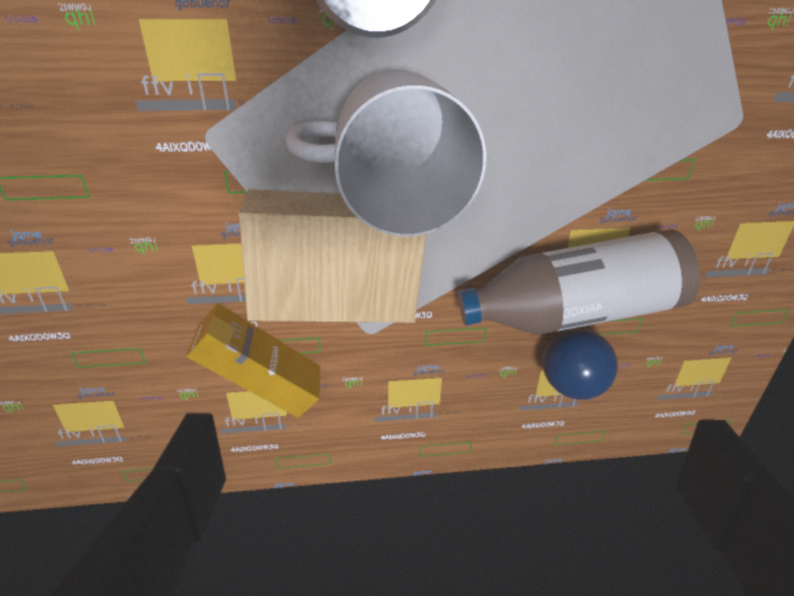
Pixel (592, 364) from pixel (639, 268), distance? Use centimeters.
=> 10 centimeters.
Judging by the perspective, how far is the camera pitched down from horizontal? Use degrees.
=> 57 deg.
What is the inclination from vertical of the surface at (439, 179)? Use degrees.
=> 4 deg.
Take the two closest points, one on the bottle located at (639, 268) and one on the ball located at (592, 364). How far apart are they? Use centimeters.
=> 2 centimeters.
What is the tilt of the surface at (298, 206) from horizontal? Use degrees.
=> 90 deg.
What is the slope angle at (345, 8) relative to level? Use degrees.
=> 0 deg.
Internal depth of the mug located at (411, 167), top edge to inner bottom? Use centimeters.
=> 10 centimeters.
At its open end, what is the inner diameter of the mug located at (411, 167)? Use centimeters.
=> 8 centimeters.
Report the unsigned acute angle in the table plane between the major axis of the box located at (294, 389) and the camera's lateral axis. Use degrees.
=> 44 deg.
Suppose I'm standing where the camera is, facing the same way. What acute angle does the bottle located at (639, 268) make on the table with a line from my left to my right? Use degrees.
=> 9 deg.
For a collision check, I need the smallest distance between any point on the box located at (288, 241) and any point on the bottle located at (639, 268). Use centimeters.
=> 4 centimeters.
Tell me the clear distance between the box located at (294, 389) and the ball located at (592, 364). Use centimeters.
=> 21 centimeters.
